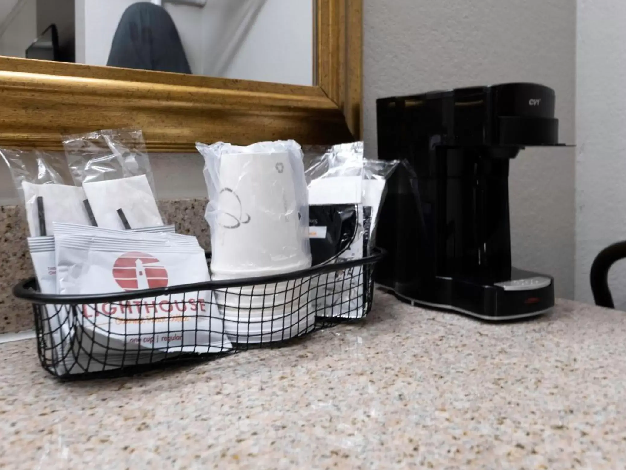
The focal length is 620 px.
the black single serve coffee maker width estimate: 4.9 in
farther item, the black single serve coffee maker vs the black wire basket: the black single serve coffee maker
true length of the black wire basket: 10.3 in
